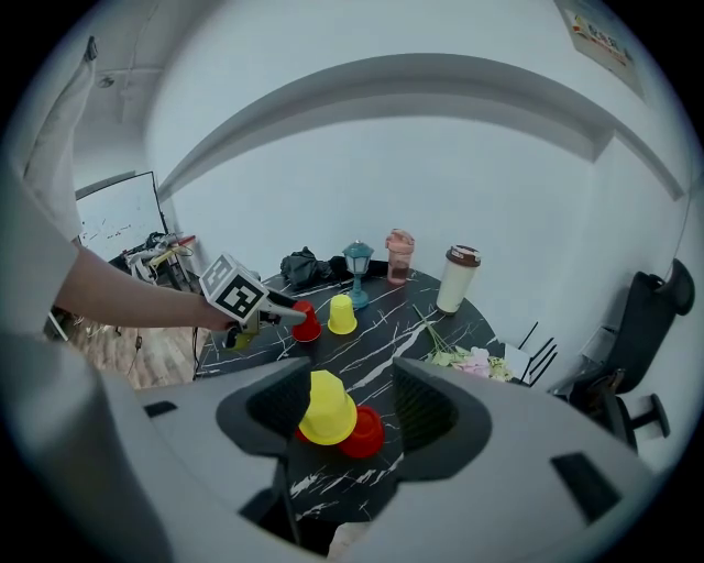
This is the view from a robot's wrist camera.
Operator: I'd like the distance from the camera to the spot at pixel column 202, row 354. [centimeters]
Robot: about 30.8 centimeters
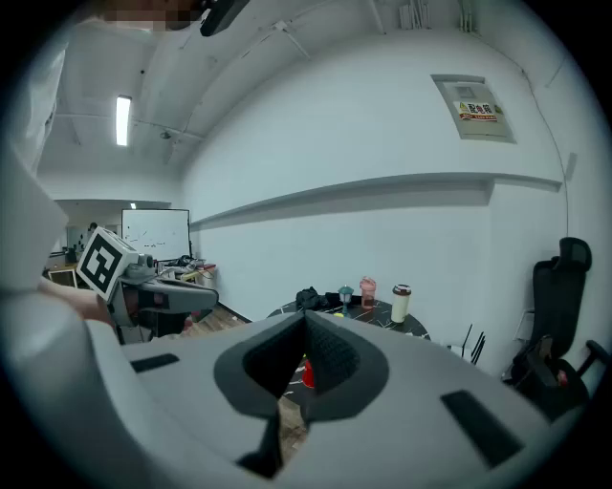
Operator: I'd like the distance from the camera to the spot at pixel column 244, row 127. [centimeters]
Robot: about 137.1 centimeters
